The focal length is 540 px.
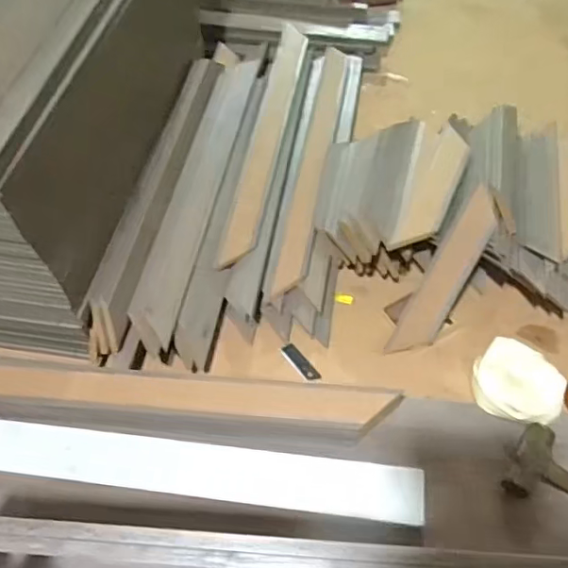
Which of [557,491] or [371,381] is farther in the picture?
[371,381]

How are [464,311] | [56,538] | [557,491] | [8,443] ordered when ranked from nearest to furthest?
[56,538] < [557,491] < [8,443] < [464,311]

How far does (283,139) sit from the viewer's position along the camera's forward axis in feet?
2.560

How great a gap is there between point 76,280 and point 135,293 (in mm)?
70

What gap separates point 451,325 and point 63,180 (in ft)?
1.489

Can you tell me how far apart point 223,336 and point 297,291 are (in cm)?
10.5

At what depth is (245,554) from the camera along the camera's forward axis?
304 mm

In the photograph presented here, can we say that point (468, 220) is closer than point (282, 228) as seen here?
Yes

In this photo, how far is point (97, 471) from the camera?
1.848 feet

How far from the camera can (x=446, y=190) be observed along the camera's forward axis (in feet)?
2.085

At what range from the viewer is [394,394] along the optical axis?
0.531 m

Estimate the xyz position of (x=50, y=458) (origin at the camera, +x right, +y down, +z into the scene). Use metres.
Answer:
(-0.244, 0.182, 0.561)

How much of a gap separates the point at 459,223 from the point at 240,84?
0.428 meters

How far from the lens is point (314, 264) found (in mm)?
670

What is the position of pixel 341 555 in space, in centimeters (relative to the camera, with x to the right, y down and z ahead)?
(3.2, 15.3, 30.3)

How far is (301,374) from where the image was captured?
619mm

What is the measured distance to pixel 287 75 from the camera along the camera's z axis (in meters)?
0.847

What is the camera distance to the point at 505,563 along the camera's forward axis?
0.296 meters

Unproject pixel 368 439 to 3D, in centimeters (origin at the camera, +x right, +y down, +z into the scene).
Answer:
(8.9, 16.3, 56.5)

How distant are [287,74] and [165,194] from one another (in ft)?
1.017

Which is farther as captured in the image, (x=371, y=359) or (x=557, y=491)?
(x=371, y=359)

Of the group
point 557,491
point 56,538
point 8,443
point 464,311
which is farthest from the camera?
point 464,311

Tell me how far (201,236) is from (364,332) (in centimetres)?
23.5
